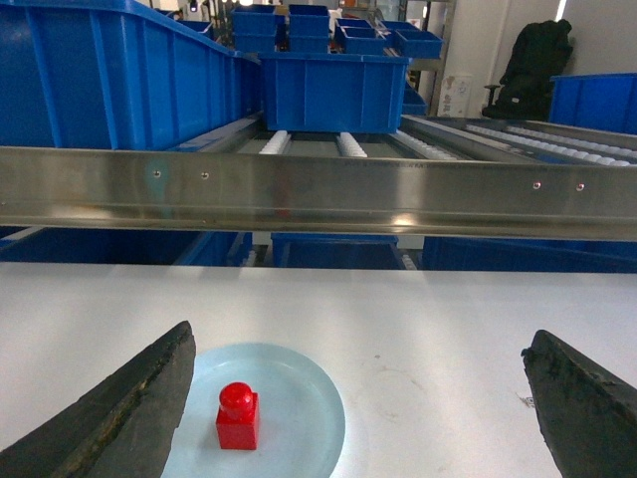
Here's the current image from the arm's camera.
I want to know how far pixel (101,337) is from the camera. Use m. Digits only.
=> 0.450
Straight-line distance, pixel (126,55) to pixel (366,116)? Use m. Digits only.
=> 0.613
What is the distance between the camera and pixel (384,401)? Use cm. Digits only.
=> 38.8
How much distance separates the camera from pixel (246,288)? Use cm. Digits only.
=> 54.0
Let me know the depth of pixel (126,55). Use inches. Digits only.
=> 17.0
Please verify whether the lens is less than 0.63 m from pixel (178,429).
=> Yes
